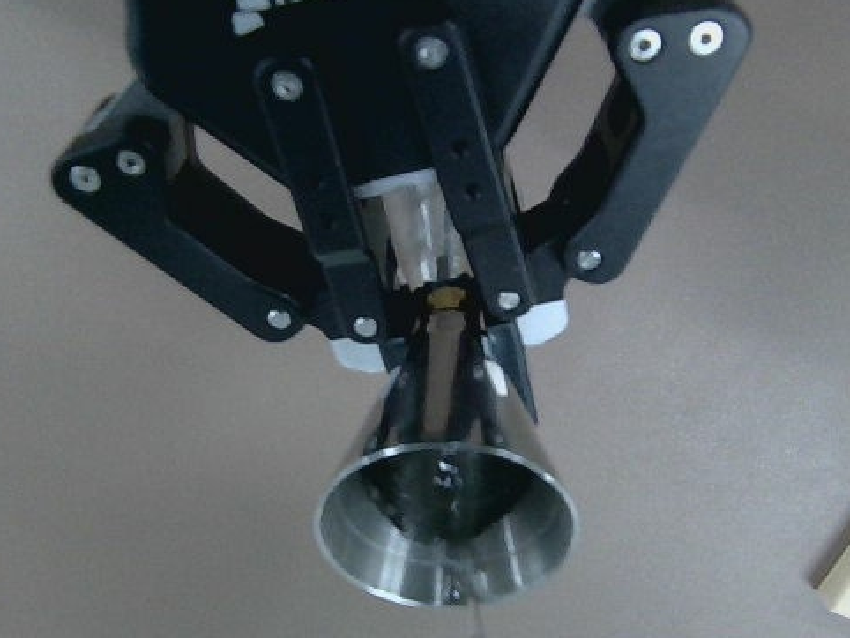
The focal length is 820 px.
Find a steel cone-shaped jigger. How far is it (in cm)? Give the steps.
Position in the image: (445, 510)
Opposite edges: (402, 602), (518, 394)
Apparent size = sqrt((518 - 402)^2 + (602 - 394)^2) = 238 px
Real size: about 5.3 cm
Distance = focal length * real size / apparent size = 820 * 5.3 / 238 = 18.3 cm
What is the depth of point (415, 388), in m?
0.167
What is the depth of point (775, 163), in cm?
35.0
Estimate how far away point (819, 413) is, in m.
0.396
